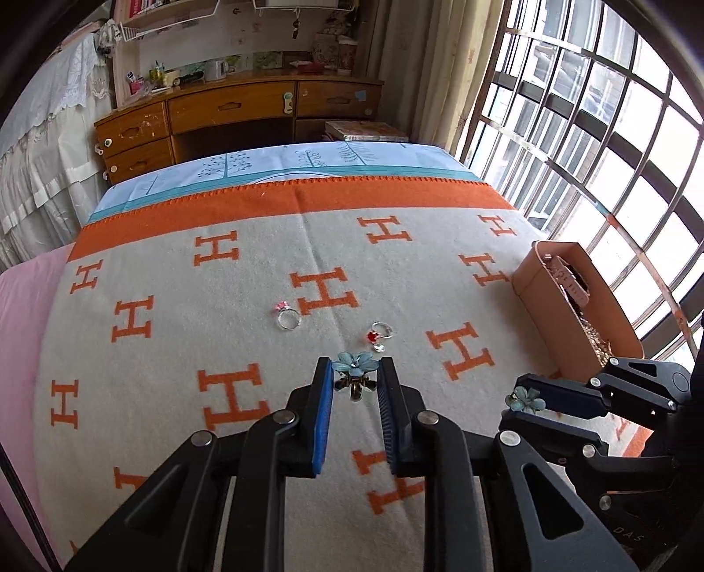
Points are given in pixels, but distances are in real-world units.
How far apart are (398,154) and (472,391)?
409mm

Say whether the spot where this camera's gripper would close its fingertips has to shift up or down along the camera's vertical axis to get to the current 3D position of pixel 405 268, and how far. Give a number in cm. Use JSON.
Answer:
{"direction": "up", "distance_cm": 6.3}

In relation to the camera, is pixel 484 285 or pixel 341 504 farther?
pixel 484 285

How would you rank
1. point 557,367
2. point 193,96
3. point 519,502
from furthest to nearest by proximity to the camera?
point 193,96 → point 557,367 → point 519,502

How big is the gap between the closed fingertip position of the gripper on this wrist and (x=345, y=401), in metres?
0.05

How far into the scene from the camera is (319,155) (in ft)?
1.26

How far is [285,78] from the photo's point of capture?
0.72 meters

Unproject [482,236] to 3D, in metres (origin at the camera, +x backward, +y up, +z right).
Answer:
(-0.301, 0.076, 0.163)

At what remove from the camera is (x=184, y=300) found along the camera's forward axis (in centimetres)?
19.8

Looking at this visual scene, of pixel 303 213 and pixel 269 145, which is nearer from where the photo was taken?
pixel 303 213

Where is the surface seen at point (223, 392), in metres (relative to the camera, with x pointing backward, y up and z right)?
(-0.159, -0.062, -0.085)

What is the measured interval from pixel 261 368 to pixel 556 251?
342mm

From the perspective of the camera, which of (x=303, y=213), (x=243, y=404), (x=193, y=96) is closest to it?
(x=243, y=404)

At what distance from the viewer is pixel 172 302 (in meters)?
0.19

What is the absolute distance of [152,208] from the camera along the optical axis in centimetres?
26.9

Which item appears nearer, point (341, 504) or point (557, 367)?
point (341, 504)

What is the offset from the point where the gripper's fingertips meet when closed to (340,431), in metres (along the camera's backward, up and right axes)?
(-0.025, -0.048, -0.006)

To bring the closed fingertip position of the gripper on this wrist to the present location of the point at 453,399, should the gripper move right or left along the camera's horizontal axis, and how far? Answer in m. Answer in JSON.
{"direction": "right", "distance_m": 0.075}

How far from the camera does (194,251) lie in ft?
0.76

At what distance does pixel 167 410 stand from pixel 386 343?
0.548ft

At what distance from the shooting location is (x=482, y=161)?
2.703ft

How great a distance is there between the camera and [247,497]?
4.7 cm

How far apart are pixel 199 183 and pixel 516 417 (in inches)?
16.45

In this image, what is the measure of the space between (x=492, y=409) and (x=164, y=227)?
369 mm

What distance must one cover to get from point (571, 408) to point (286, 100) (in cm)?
111.3

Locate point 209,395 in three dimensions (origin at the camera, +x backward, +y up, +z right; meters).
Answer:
(-0.156, -0.065, -0.095)

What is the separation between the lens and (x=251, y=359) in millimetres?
177
